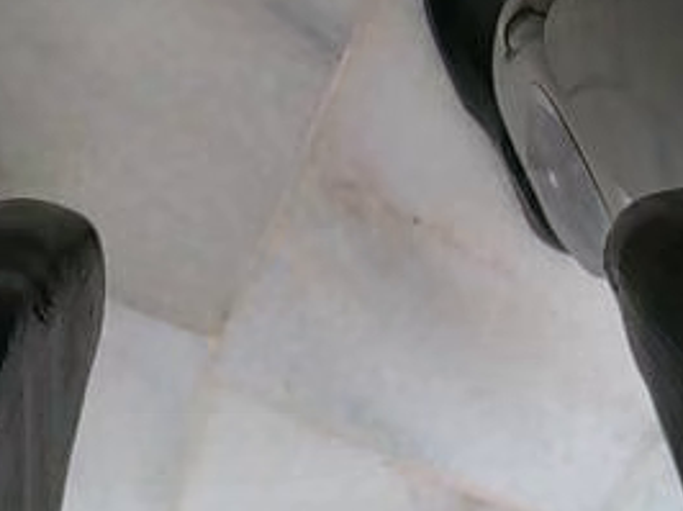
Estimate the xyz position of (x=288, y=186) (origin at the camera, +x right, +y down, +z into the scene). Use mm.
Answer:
(-32, -41, 622)

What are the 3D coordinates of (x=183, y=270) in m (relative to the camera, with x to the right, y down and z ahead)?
(-0.097, 0.009, 0.641)

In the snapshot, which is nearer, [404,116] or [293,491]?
[404,116]

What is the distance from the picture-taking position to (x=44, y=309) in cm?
8.0

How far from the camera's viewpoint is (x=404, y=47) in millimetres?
595

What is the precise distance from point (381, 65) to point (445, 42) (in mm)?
40

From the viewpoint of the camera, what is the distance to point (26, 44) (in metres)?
0.609

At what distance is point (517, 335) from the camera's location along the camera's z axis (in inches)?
25.15

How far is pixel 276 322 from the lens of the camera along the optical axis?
64.7 cm

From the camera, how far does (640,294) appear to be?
9.9 centimetres

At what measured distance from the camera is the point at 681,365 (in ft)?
0.297

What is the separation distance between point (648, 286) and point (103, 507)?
64.1cm

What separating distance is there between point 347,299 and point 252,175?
0.310 ft

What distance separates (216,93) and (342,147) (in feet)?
0.264

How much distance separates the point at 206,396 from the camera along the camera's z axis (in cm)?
66.3

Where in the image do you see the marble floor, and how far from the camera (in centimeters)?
[139,34], 60.3 centimeters

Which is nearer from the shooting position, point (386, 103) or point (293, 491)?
point (386, 103)
